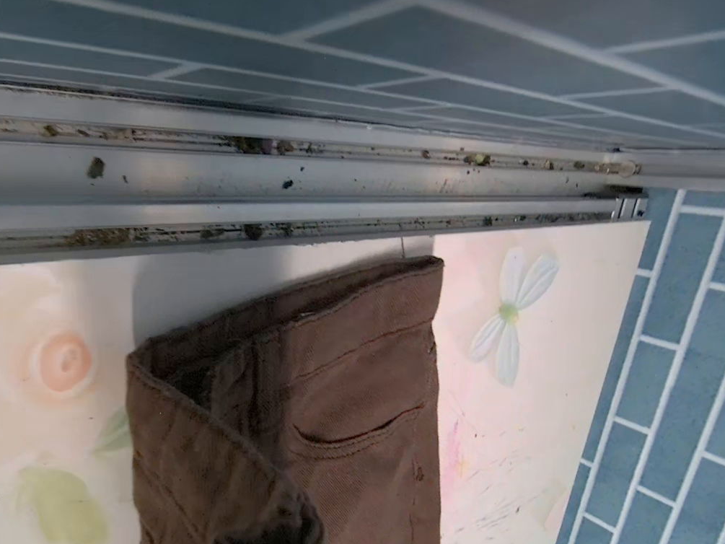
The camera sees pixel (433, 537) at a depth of 393 millimeters.
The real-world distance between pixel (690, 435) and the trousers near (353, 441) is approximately 433 millimeters.
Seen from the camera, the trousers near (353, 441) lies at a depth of 294 millimeters.
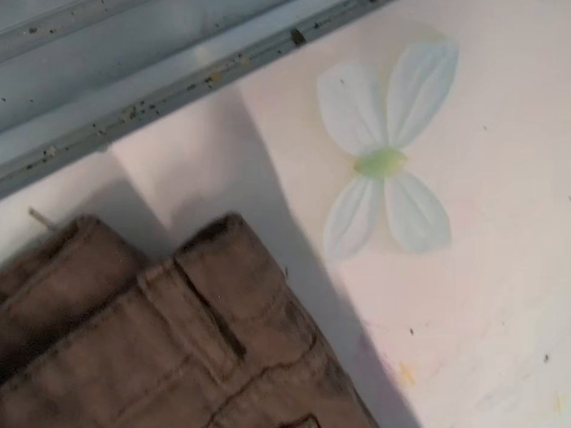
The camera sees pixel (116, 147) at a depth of 153 millimeters.
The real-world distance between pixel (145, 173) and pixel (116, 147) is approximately 13 millimeters.
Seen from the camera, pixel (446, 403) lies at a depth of 272 millimeters.
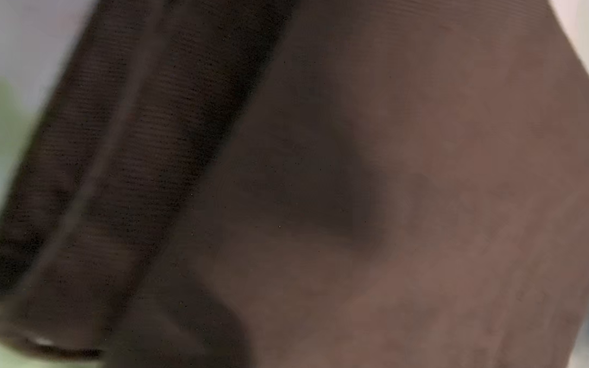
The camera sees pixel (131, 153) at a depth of 123 millimeters.
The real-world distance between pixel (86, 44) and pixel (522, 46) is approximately 167 millimeters.
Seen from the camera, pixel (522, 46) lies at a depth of 150 millimeters.
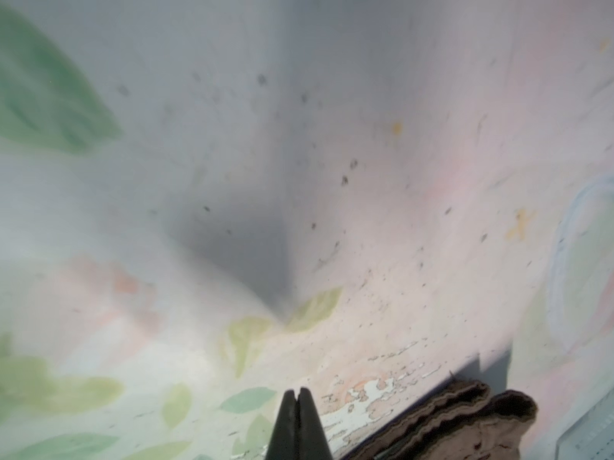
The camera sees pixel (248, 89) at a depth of 76 millimeters.
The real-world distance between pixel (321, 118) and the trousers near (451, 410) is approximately 216 millimeters.
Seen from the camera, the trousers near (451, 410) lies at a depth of 189 millimeters.
